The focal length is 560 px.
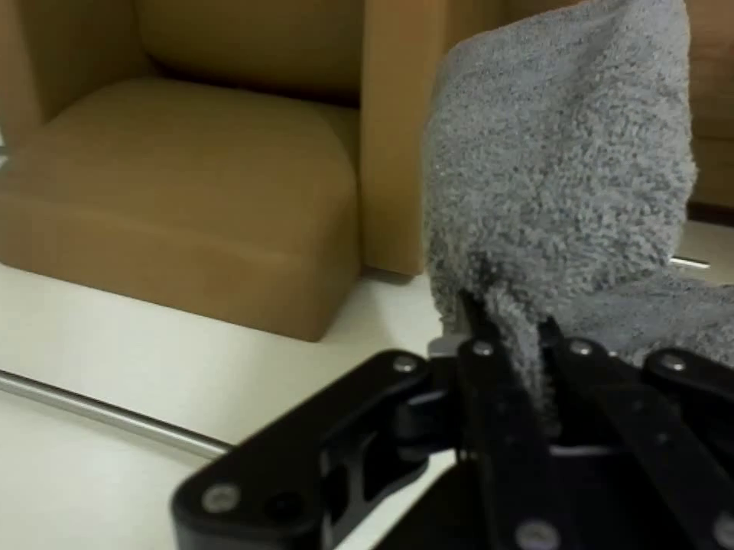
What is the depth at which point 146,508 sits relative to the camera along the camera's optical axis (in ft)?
1.90

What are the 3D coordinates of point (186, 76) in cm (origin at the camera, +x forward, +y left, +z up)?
(113.7, 35.6, 39.3)

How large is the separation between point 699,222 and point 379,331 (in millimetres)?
890

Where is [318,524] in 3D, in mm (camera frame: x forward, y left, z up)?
(88, 7, -39)

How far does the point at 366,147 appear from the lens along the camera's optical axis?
2.523 ft

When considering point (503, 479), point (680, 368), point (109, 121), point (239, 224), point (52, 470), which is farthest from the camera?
point (109, 121)

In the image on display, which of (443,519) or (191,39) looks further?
(191,39)

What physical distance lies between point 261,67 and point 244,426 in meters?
0.69

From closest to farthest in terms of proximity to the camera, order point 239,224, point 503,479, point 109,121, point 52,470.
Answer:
point 503,479 → point 52,470 → point 239,224 → point 109,121

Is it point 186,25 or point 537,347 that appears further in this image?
point 186,25

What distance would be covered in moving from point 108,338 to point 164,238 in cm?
15.4

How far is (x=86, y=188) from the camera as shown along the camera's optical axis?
0.82 meters

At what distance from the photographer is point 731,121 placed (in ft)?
4.01

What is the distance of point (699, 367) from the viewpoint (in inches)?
4.51

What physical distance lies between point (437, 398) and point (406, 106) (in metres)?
0.65

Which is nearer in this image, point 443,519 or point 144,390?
point 443,519

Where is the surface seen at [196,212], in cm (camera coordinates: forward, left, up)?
(77.3, 22.9, 8.4)

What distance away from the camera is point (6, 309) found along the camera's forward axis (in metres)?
0.81

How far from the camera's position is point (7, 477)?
0.60m

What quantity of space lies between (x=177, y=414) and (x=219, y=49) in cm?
69.7

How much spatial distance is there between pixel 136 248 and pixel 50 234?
0.14 metres

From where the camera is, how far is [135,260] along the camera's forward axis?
803 millimetres

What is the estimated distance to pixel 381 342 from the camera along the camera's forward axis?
78.6 cm
